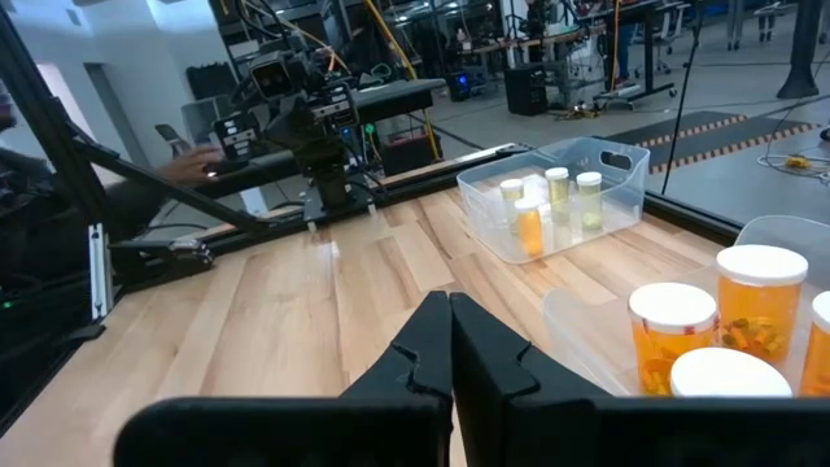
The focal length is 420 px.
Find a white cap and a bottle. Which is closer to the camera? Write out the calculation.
White cap: at (716, 371), depth ≈ 20.3 cm
Bottle: at (589, 180), depth ≈ 48.2 cm
Compare the depths: 20.3 < 48.2
Closer to the camera: white cap
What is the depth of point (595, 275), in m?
0.42
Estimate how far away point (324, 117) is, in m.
0.56
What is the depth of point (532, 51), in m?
4.62
